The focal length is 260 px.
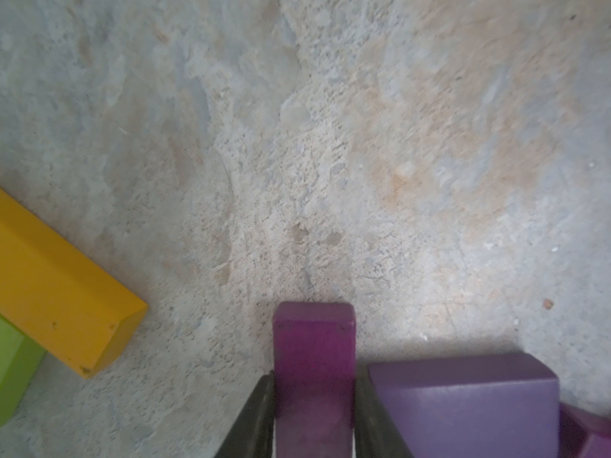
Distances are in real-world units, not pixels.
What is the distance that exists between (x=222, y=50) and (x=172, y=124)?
0.03 meters

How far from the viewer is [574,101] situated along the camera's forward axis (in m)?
0.08

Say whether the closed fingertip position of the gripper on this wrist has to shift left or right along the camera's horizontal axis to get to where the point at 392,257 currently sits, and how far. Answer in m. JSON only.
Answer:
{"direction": "right", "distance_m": 0.027}

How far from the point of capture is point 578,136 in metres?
0.08

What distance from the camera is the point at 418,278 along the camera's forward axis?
90mm

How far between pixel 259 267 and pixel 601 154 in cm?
12.1

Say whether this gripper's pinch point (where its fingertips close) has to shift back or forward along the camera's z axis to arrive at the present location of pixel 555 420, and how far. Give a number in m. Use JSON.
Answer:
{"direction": "back", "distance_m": 0.017}

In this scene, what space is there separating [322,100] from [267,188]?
34mm

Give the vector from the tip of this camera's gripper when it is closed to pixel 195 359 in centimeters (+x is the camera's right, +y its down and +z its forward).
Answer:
(-4.8, -0.6, 1.0)

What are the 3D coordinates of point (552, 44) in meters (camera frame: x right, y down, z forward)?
(0.077, -0.054, 0.079)

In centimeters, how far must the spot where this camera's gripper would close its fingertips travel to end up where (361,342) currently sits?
2.2

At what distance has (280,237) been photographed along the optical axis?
95 millimetres

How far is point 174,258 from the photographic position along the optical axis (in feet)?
0.33

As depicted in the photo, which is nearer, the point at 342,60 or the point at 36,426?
the point at 342,60

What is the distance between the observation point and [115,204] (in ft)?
0.33

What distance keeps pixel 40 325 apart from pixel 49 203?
4.2cm

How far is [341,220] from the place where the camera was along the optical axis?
9.2 centimetres

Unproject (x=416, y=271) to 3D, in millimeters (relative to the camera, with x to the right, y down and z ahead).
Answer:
(40, 15, 90)

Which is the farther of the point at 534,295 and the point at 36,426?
the point at 36,426

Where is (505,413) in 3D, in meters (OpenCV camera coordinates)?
(0.065, 0.056, 0.077)

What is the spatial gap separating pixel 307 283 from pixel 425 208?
0.161 ft

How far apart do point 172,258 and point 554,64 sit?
14.4 centimetres

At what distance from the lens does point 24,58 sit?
0.10 metres

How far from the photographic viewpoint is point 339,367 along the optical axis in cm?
8.1
